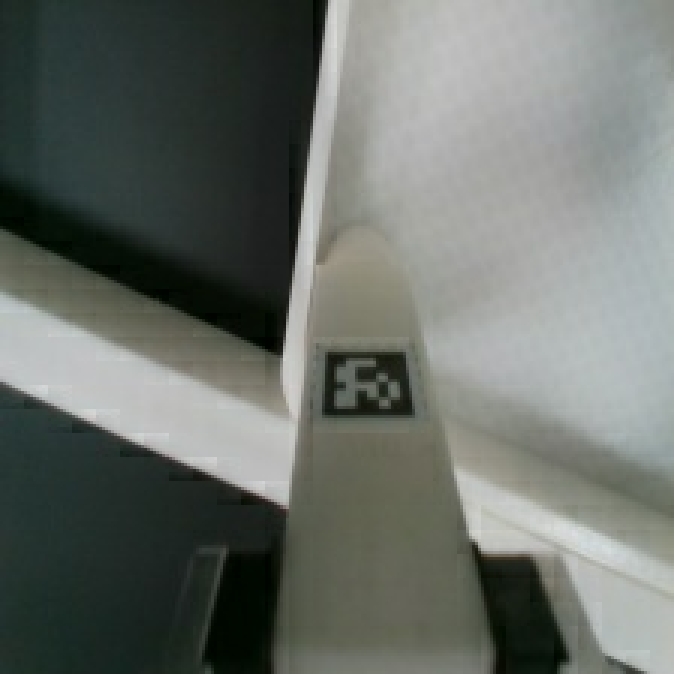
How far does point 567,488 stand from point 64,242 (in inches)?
8.20

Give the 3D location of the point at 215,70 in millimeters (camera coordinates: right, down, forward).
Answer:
(-47, -54, 176)

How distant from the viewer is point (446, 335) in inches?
7.56

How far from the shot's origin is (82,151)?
18.4 cm

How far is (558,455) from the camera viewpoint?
0.20 m

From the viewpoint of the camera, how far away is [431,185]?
0.592ft

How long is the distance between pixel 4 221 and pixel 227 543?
0.12 meters

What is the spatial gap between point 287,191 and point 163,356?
57 mm

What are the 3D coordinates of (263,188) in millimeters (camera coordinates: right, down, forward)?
(-30, -31, 184)

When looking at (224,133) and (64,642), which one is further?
(64,642)

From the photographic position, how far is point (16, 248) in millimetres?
185

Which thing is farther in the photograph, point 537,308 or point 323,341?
point 537,308

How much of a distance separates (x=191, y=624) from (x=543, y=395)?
0.16 meters

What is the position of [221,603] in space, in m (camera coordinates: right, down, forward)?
(-0.019, 0.024, 0.076)

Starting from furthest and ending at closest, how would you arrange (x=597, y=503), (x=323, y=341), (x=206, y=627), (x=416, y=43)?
(x=597, y=503)
(x=416, y=43)
(x=323, y=341)
(x=206, y=627)

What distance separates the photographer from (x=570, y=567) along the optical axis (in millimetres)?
179

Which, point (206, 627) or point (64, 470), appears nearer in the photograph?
point (206, 627)

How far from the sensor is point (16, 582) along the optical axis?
0.22 metres

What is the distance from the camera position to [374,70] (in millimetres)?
173

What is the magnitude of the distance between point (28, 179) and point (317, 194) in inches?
4.66

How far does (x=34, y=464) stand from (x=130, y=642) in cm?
6.4

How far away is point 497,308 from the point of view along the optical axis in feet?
0.62

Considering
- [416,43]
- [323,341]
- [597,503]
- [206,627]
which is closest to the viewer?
[206,627]
